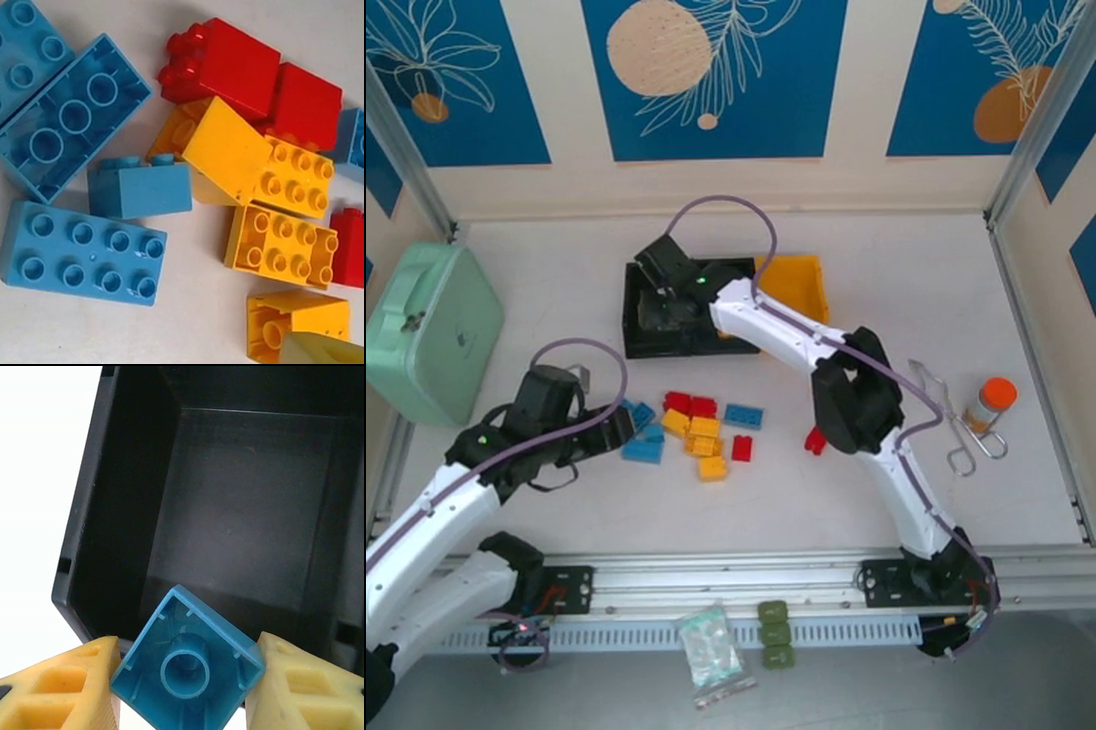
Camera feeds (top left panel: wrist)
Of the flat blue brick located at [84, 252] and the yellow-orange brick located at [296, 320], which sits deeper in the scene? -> yellow-orange brick
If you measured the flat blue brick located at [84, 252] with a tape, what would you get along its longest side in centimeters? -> 6.6
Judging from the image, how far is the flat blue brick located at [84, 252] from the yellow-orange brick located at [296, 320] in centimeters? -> 10.7
